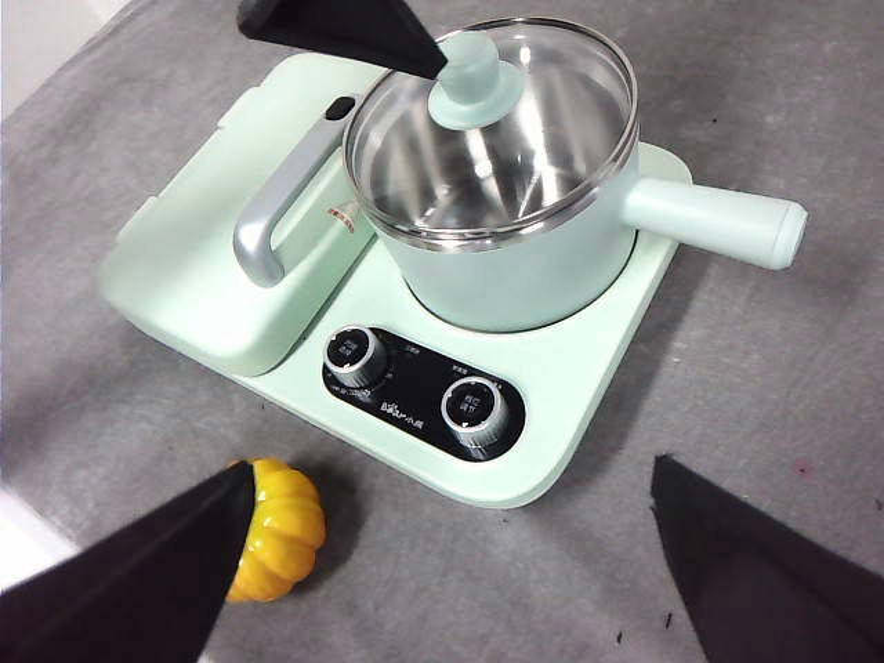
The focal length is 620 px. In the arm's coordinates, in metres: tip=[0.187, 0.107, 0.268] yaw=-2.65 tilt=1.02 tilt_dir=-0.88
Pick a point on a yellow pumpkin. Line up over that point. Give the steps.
Yellow pumpkin: pixel (286, 531)
Spot straight below the gripper: below the picture
Error right in the picture ≈ -0.158 m
Error up in the picture ≈ 0.063 m
Picture right, in the arm's axes = (cos(yaw), sin(yaw)) = (cos(-2.65), sin(-2.65)) = (-0.882, -0.472)
Picture up, in the arm's axes = (-sin(yaw), cos(yaw)) = (0.472, -0.882)
Move = error right · picture right + error up · picture up = -0.158 · (-0.882, -0.472) + 0.063 · (0.472, -0.882) = (0.169, 0.019) m
Target = tip + move = (0.187, 0.107) + (0.169, 0.019) = (0.356, 0.126) m
Distance to move = √(0.169² + 0.019²) = 0.170 m
Lined up before the move (within 0.02 m)? 0.170 ≥ 0.02, so no
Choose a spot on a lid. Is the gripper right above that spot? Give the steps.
Lid: pixel (535, 148)
Spot straight below the gripper: below the picture
Error right in the picture ≈ 0.012 m
Error up in the picture ≈ 0.215 m
Picture right, in the arm's axes = (cos(yaw), sin(yaw)) = (cos(-2.65), sin(-2.65)) = (-0.882, -0.472)
Picture up, in the arm's axes = (-sin(yaw), cos(yaw)) = (0.472, -0.882)
Move = error right · picture right + error up · picture up = 0.012 · (-0.882, -0.472) + 0.215 · (0.472, -0.882) = (0.091, -0.195) m
Target = tip + move = (0.187, 0.107) + (0.091, -0.195) = (0.278, -0.088) m
Distance to move = √(0.091² + (-0.195)²) = 0.215 m
Lined up (within 0.02 m)? 0.215 ≥ 0.02, so no
